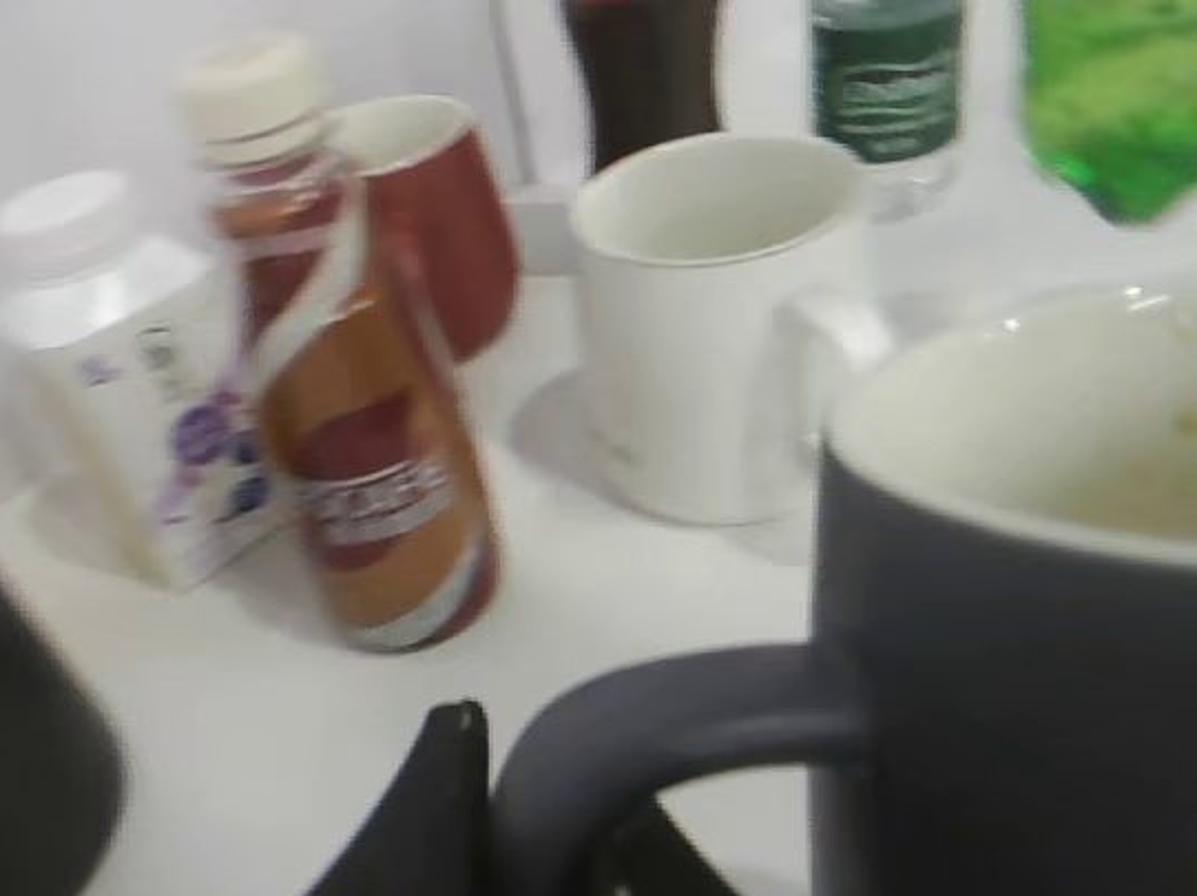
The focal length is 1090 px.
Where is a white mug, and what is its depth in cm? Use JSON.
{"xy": [726, 310], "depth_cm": 28.3}
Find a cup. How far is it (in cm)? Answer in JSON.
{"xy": [417, 153], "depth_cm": 39.9}
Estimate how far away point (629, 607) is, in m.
0.308
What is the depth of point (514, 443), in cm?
38.2
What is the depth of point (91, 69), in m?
0.401
